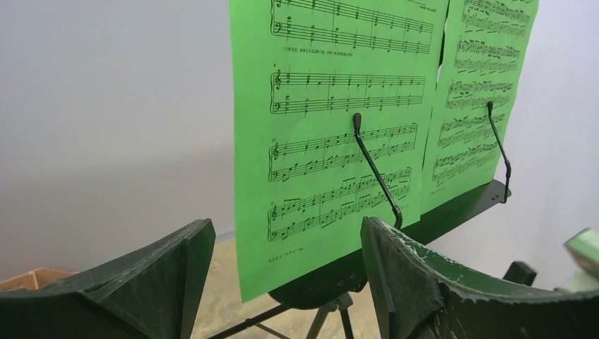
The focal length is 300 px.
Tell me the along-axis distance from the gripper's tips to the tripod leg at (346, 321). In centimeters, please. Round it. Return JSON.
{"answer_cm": 7}
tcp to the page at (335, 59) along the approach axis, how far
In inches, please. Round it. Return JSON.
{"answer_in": 4}
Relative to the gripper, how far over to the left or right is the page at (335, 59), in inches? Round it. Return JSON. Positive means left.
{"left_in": -1}
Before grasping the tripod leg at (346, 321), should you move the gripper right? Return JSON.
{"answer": true}
